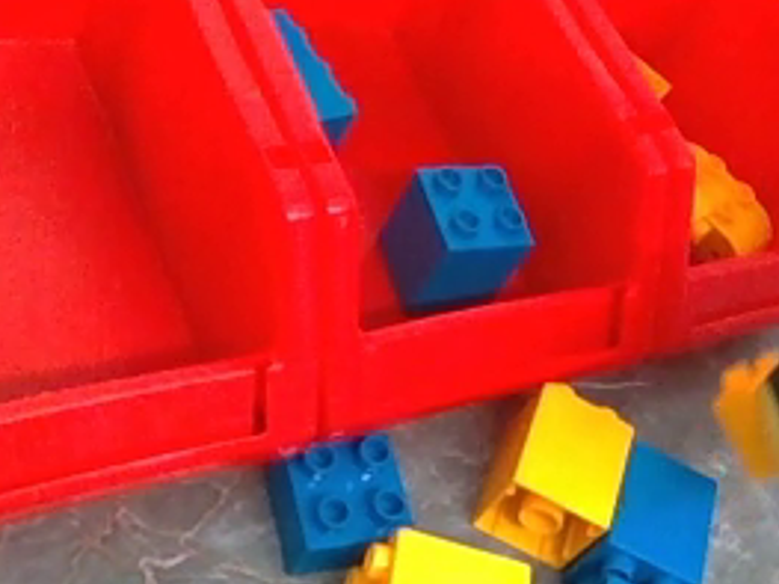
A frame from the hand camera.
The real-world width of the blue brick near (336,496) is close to 35 mm.
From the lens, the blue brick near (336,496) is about 311 mm away.
